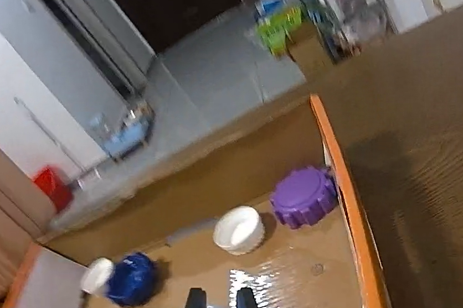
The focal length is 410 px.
* **nearer the camera, the purple lid @ x=304, y=197 or the blue lid @ x=133, y=279:** the purple lid
* **the white cap @ x=240, y=229 breadth:** 4.3cm
